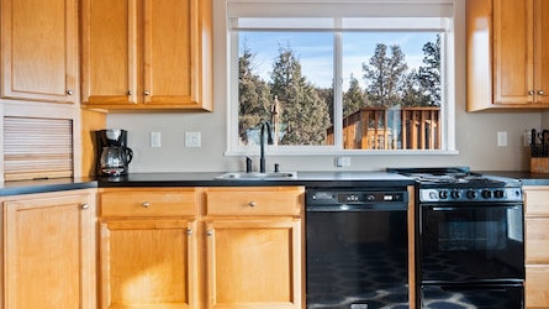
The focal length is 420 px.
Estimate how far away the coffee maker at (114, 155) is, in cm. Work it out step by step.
Edge pixels: (113, 129), (113, 176)
True span ~ 32.6 cm
Span in pixels = 176 - 129 = 47 px
Depth = focal length * true span / span in pixels = 420 * 32.6 / 47 = 291.3 cm
